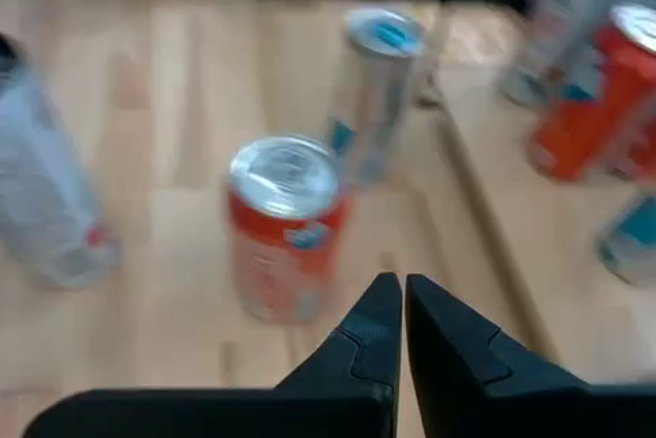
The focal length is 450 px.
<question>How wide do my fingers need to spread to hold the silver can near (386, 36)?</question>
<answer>5.2 cm</answer>
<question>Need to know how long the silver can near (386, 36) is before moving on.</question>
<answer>13.3 cm</answer>
